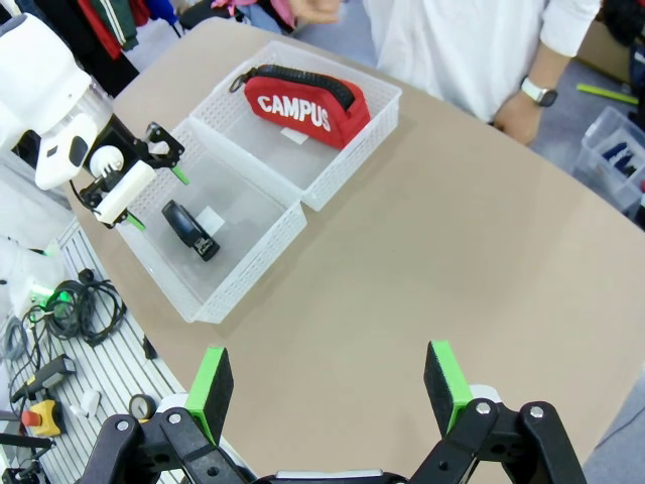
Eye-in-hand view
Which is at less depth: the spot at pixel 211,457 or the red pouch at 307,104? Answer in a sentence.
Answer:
That would be the spot at pixel 211,457.
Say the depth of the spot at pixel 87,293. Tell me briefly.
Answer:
About 0.732 m from the camera.
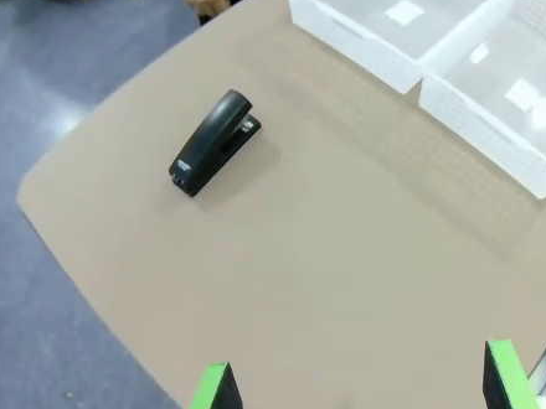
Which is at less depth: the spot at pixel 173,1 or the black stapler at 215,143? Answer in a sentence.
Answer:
That would be the black stapler at 215,143.
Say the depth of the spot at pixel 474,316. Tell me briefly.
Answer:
About 0.424 m from the camera.
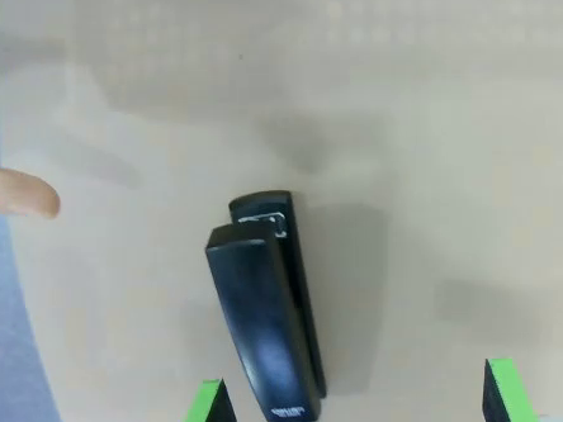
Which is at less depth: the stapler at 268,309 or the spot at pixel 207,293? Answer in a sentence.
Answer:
That would be the stapler at 268,309.
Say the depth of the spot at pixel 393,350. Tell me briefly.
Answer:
About 0.244 m from the camera.
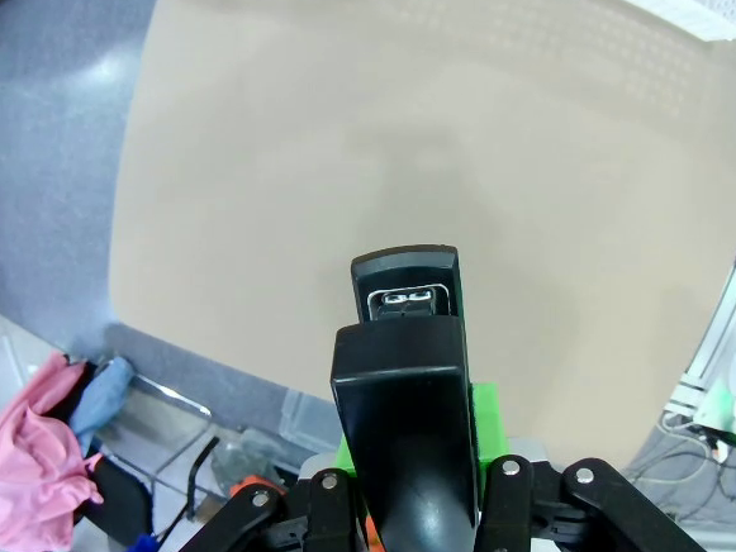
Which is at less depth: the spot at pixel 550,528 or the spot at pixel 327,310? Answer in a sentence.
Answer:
That would be the spot at pixel 550,528.
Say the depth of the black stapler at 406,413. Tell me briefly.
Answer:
About 0.093 m from the camera.
